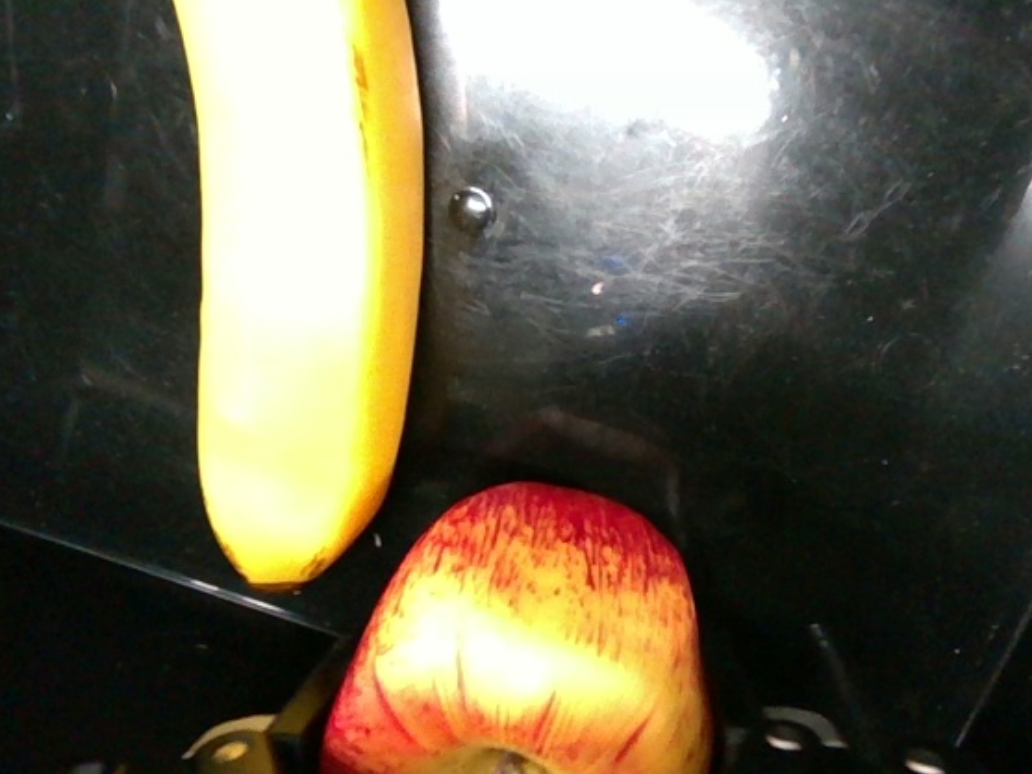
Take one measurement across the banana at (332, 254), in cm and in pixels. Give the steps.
Physical size ≈ 3.8 cm
Endpoints: (202, 265), (420, 247)
Apparent size = √((420 − 202)² + (265 − 247)²) = 219 px
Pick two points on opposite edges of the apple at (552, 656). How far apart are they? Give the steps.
Physical size ≈ 5.6 cm
Endpoints: (354, 656), (699, 656)
Apparent size = 699 − 354 = 345 px
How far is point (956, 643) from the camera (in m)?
0.168
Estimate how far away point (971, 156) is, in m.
0.145
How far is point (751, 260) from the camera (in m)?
0.152
